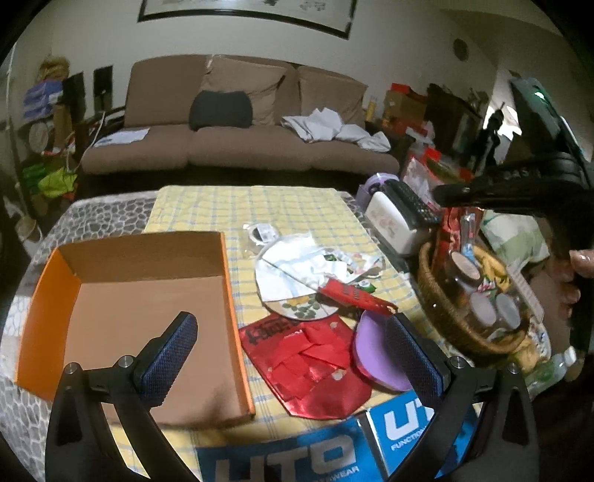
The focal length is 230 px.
(1) How far is point (139, 247) from me, looking through this camera in cm? Roughly is fine. Say it as you would aloud.
Solution: Thirty centimetres
(2) Find the distance between point (369, 92) and the camera. Use cm. Roughly is fine. Say it as you would aloud.
Solution: One hundred seventy-two centimetres
(3) What's the distance to point (211, 388) from the camera position in cm? Roughly is fine. Say it as you would aloud.
Solution: Twenty-four centimetres
(4) Between point (330, 279) and point (298, 170), which is at greater depth?
Solution: Point (298, 170)
(5) Camera distance of point (290, 138) in cm? Roughly is fine. Say it as you would aloud.
Solution: One hundred twenty-four centimetres
(6) Let me know the depth of point (114, 189). Use cm. Roughly is fine. Say it as you would aloud.
Solution: Ninety-four centimetres
(7) Q: distance between point (211, 388) and point (298, 170) in cm? Roughly is fine. Say it as you would aloud.
Solution: One hundred twelve centimetres
